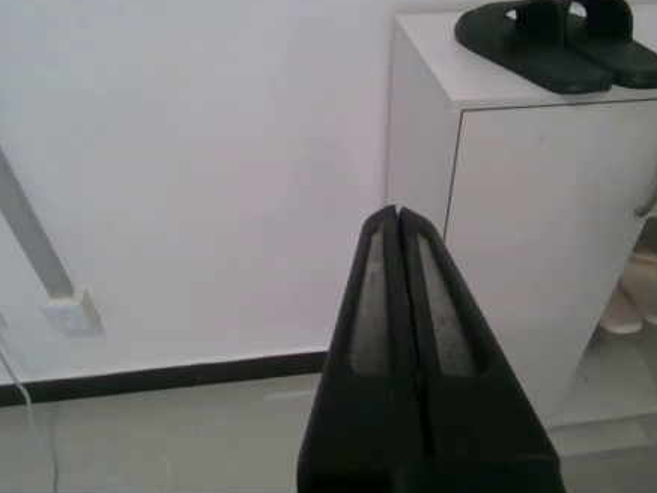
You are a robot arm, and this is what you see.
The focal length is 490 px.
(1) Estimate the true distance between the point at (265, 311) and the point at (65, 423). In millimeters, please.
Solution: The direct distance between the point at (265, 311) and the point at (65, 423) works out to 510 mm.
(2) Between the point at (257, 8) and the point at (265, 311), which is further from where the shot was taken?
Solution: Out of the point at (265, 311) and the point at (257, 8), the one further from the camera is the point at (265, 311).
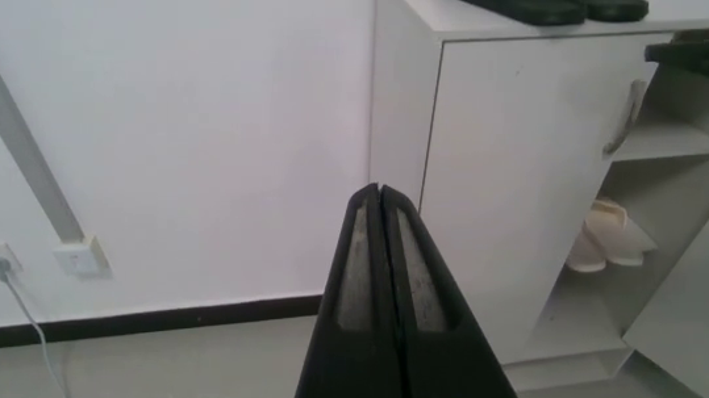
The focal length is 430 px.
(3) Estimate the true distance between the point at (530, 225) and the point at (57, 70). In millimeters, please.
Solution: The direct distance between the point at (530, 225) and the point at (57, 70) works out to 777 mm.
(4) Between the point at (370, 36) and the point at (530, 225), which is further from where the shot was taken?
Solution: Out of the point at (530, 225) and the point at (370, 36), the one further from the camera is the point at (370, 36).
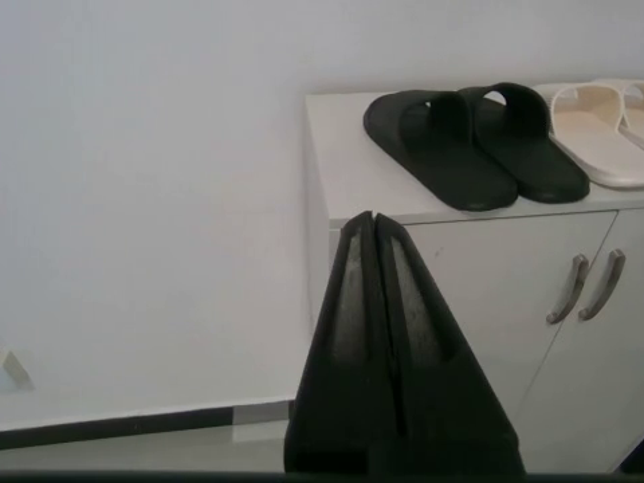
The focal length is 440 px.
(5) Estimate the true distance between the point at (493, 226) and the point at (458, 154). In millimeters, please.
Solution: The direct distance between the point at (493, 226) and the point at (458, 154) works out to 81 mm.
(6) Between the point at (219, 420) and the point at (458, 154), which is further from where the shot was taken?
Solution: Out of the point at (458, 154) and the point at (219, 420), the one further from the camera is the point at (219, 420).
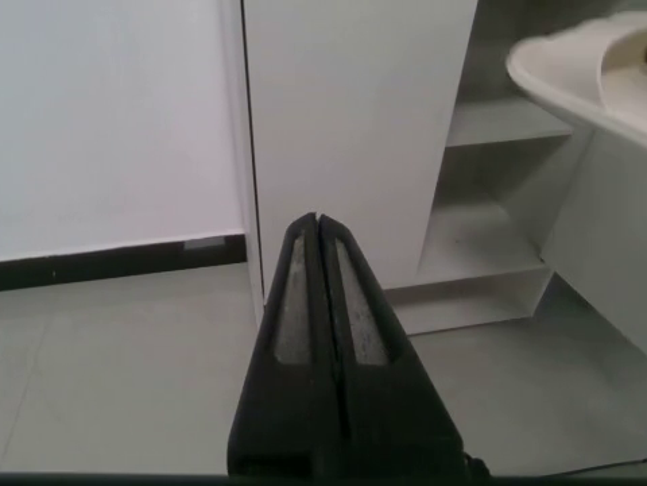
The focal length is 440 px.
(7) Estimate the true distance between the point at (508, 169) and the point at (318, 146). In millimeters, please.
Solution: The direct distance between the point at (508, 169) and the point at (318, 146) works out to 502 mm.
